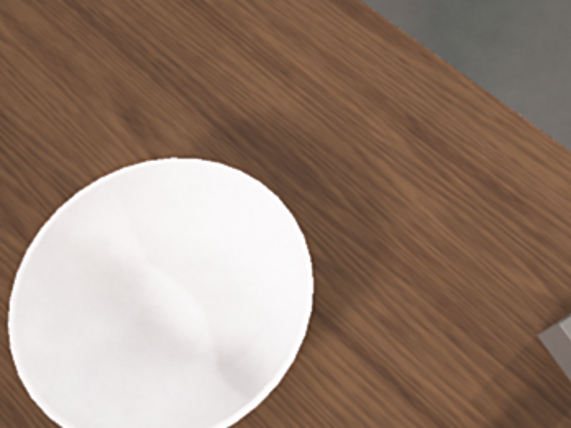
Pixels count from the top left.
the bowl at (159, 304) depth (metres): 0.28
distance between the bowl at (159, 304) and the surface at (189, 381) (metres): 0.05
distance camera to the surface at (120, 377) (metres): 0.26
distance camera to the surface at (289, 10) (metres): 0.37
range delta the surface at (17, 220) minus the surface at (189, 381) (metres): 0.07
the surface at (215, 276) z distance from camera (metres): 0.29
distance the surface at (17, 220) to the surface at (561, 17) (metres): 1.43
